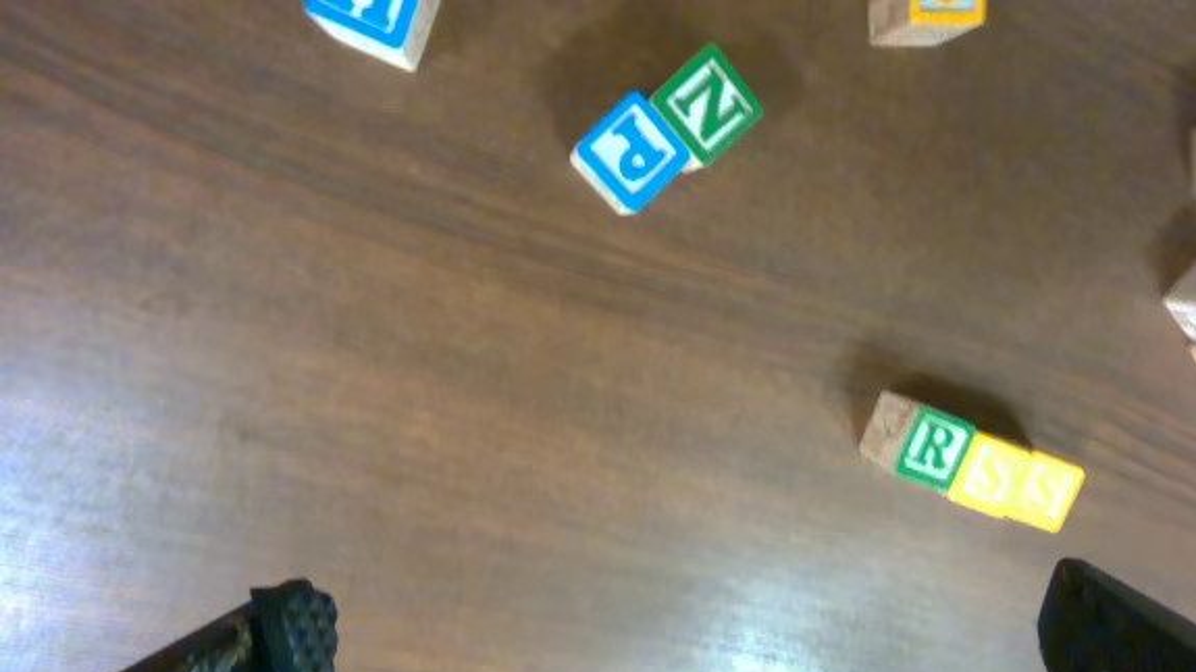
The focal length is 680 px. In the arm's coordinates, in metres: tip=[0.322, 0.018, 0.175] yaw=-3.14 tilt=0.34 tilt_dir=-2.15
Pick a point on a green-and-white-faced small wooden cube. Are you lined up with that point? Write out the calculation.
Green-and-white-faced small wooden cube: at (710, 105)
Where the gripper would land: (574, 379)
Error right in the picture ≈ 0.045 m
Error up in the picture ≈ 0.102 m
Picture right, in the arm's axes = (cos(yaw), sin(yaw)) = (cos(-3.14), sin(-3.14)) = (-1.000, -0.002)
Picture up, in the arm's axes = (-sin(yaw), cos(yaw)) = (0.002, -1.000)
Move = error right × picture right + error up × picture up = 0.045 × (-1.000, -0.002) + 0.102 × (0.002, -1.000) = (-0.045, -0.102) m
New position = tip + move = (0.322, 0.018) + (-0.045, -0.102) = (0.277, -0.084) m
Length of the move = √((-0.045)² + (-0.102)²) = 0.111 m
Lined up (within 0.02 m)? 0.111 ≥ 0.02, so no
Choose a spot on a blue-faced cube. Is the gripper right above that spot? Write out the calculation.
Blue-faced cube: at (631, 157)
Where the gripper would land: (574, 379)
Error right in the picture ≈ 0.018 m
Error up in the picture ≈ 0.084 m
Picture right, in the arm's axes = (cos(yaw), sin(yaw)) = (cos(-3.14), sin(-3.14)) = (-1.000, -0.002)
Picture up, in the arm's axes = (-sin(yaw), cos(yaw)) = (0.002, -1.000)
Move = error right × picture right + error up × picture up = 0.018 × (-1.000, -0.002) + 0.084 × (0.002, -1.000) = (-0.018, -0.084) m
New position = tip + move = (0.322, 0.018) + (-0.018, -0.084) = (0.304, -0.066) m
Length of the move = √((-0.018)² + (-0.084)²) = 0.086 m
Lined up (within 0.02 m)? 0.086 ≥ 0.02, so no
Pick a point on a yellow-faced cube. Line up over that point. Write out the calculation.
Yellow-faced cube: at (991, 475)
Where the gripper would land: (574, 379)
Error right in the picture ≈ 0.175 m
Error up in the picture ≈ -0.040 m
Picture right, in the arm's axes = (cos(yaw), sin(yaw)) = (cos(-3.14), sin(-3.14)) = (-1.000, -0.002)
Picture up, in the arm's axes = (-sin(yaw), cos(yaw)) = (0.002, -1.000)
Move = error right × picture right + error up × picture up = 0.175 × (-1.000, -0.002) + (-0.040) × (0.002, -1.000) = (-0.175, 0.040) m
New position = tip + move = (0.322, 0.018) + (-0.175, 0.040) = (0.147, 0.058) m
Length of the move = √((-0.175)² + 0.040²) = 0.180 m
Lined up already (within 0.02 m)? 0.180 ≥ 0.02, so no
